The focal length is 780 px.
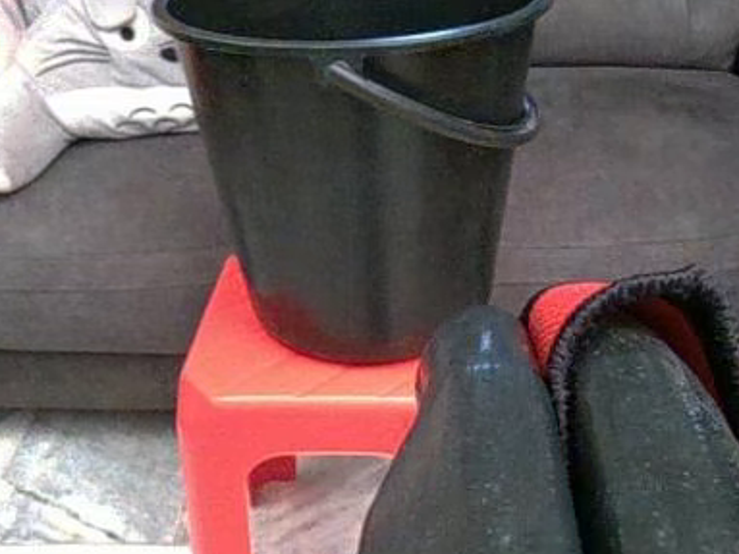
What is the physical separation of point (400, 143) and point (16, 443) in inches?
36.67

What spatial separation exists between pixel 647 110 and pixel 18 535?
1.010m

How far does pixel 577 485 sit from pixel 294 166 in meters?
0.494

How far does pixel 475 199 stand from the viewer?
0.578 m

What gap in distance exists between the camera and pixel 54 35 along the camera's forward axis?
0.957m

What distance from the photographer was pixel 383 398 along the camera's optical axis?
619mm

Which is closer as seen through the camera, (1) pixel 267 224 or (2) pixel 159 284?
(1) pixel 267 224

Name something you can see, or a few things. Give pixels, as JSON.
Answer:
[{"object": "red cloth", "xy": [560, 311]}]

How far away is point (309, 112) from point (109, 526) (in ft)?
2.492

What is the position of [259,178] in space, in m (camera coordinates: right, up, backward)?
(-0.078, 0.070, -0.568)

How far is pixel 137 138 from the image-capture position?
3.322 ft

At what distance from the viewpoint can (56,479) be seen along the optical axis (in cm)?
112.2

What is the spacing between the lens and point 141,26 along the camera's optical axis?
955 mm

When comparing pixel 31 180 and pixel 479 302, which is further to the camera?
pixel 31 180

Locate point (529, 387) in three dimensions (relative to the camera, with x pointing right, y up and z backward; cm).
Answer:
(1.4, -1.0, -6.8)

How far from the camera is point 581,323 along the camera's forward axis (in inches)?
2.87

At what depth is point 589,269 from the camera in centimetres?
89.0

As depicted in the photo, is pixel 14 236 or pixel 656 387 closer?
pixel 656 387
